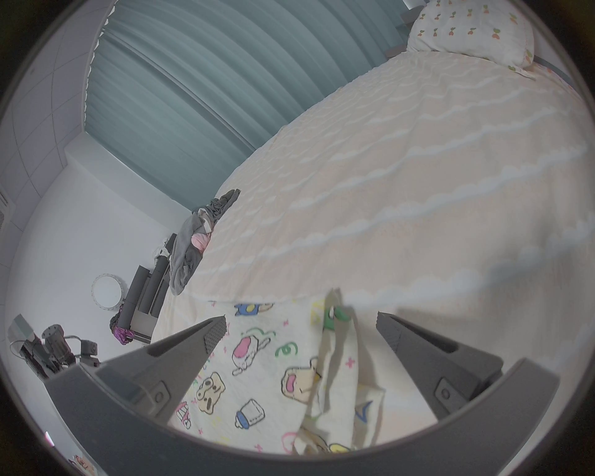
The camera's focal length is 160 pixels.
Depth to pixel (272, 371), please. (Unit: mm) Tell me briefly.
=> Pixel (272, 371) is at a depth of 107 mm.
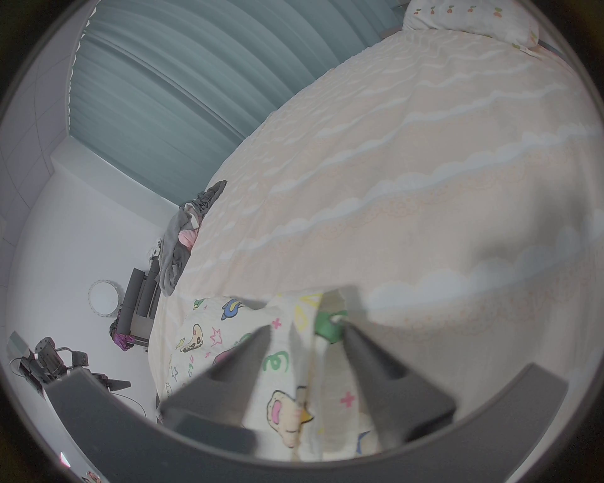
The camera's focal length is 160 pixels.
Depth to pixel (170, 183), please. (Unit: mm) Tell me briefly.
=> Pixel (170, 183) is at a depth of 1708 mm.
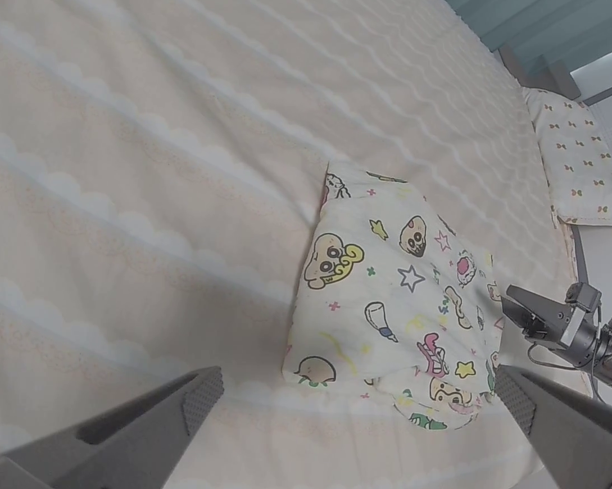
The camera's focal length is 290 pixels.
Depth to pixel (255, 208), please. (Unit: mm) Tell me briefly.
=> Pixel (255, 208) is at a depth of 237 mm.
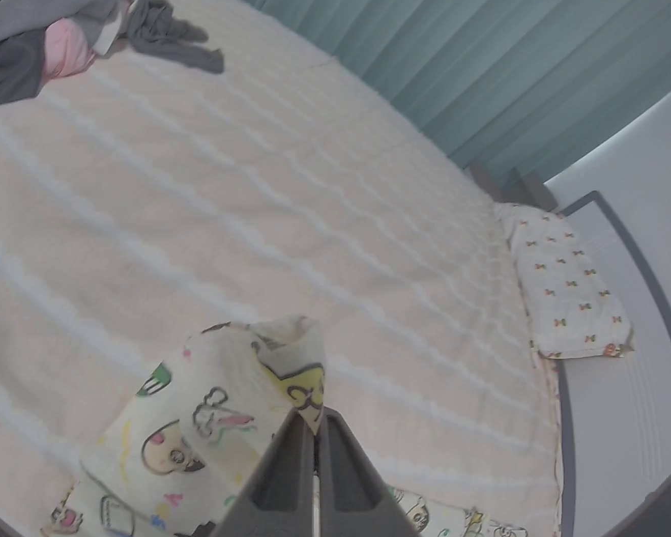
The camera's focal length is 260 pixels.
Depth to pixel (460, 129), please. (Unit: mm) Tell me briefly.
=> Pixel (460, 129) is at a depth of 1161 mm.
